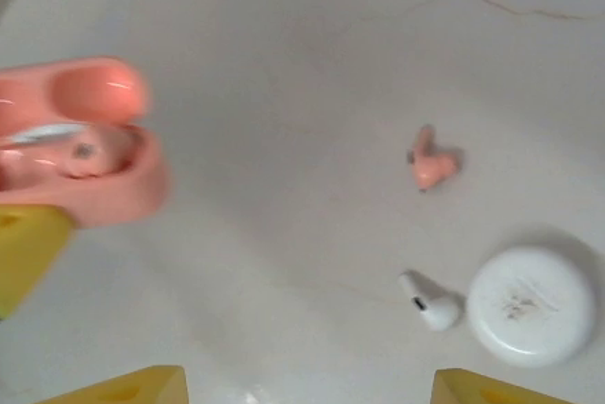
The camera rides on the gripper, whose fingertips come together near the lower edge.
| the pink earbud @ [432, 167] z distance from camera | 256 mm. |
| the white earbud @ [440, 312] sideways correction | 59 mm right. |
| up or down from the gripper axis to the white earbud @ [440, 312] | Down. |
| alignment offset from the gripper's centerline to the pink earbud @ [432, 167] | 59 mm right and 30 mm down. |
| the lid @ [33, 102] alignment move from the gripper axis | 80 mm left and 27 mm up. |
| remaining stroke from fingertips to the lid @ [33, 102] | 83 mm. |
